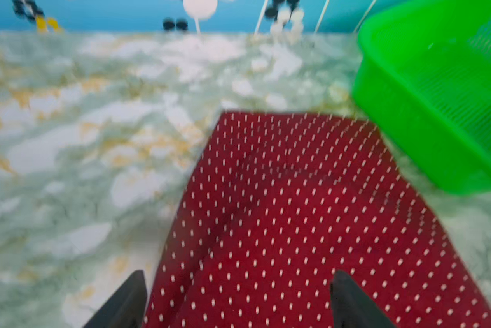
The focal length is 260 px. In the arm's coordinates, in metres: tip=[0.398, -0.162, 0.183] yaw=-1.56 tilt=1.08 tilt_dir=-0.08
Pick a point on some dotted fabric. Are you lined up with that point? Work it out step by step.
Dotted fabric: pixel (290, 219)
Going straight down, the gripper lands at: (204, 311)
Gap right in the image ≈ 0.082 m
Gap up in the image ≈ 0.072 m
Image right, in the arm's axes = (cos(yaw), sin(yaw)) = (cos(-1.56), sin(-1.56)) = (0.011, -1.000)
Image up, in the arm's axes = (-sin(yaw), cos(yaw)) = (1.000, 0.011)
Move = gap right × image right + gap up × image up = 0.082 × (0.011, -1.000) + 0.072 × (1.000, 0.011) = (0.073, -0.081) m
Goal = tip + move = (0.398, -0.162) + (0.073, -0.081) = (0.471, -0.243) m
Length of the move = √(0.073² + (-0.081)²) = 0.109 m
Lined up (within 0.02 m)? 0.109 ≥ 0.02, so no
